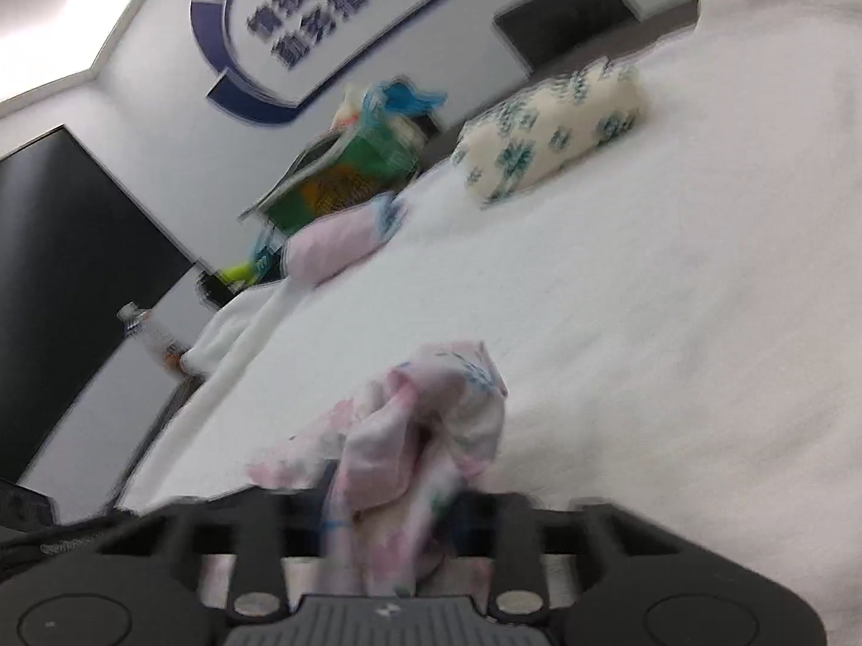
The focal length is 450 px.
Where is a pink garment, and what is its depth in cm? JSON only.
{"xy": [342, 238], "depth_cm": 52.6}
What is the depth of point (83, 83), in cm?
215.9
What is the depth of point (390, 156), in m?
0.689
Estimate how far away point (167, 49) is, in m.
2.114
